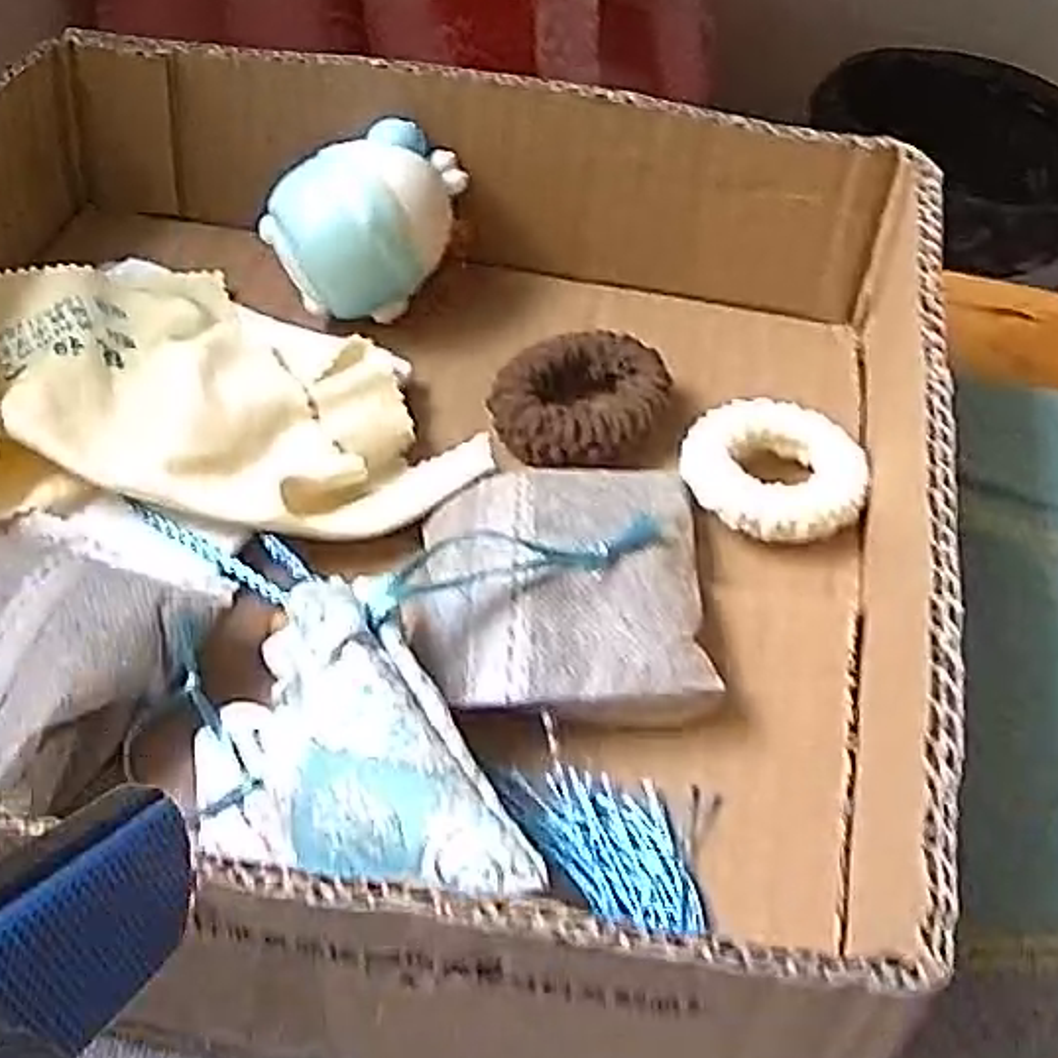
Input: For moving the open cardboard box at <516, 1009> to the brown scrunchie at <581, 396>, state the direction in the image: up or down.
Output: up
Input: Toward the brown scrunchie at <581, 396> in the image: is the blue tasselled sachet moved up or down?
Output: up
Input: Does the pale blue plush toy have a width below 10 cm?
Output: yes
